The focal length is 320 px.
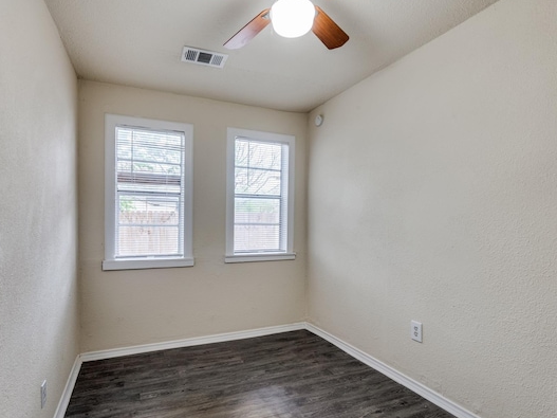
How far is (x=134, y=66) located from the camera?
257 centimetres

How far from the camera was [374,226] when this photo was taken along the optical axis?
2.73 meters

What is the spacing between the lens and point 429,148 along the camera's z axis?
2.26m

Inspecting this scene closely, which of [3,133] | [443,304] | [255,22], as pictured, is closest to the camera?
[3,133]

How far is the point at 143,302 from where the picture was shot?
2988mm

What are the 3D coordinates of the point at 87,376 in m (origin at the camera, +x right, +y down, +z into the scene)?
(-1.49, 1.30, 2.49)

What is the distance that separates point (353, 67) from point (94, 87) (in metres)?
2.24

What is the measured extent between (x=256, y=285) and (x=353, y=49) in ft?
7.84

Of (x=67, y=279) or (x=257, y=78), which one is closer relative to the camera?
(x=67, y=279)

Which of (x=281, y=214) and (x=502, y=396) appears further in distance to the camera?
(x=281, y=214)

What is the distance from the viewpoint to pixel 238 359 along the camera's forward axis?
2845 mm

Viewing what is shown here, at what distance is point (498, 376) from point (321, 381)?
1.18 metres

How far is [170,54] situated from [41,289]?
176cm

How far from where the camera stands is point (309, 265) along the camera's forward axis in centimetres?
368

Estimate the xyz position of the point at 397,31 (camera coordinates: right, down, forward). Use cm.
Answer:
(77, -115, 210)

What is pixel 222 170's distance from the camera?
3316mm

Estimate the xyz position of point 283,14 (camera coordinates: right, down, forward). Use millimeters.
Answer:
(23, -867, 1453)

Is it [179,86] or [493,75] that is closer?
[493,75]

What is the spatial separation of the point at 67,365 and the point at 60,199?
3.79ft

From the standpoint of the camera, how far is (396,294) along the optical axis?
2.49 m

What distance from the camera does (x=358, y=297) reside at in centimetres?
289

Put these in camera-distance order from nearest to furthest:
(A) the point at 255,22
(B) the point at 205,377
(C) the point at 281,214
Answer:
(A) the point at 255,22
(B) the point at 205,377
(C) the point at 281,214

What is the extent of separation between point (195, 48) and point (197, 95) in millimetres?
929
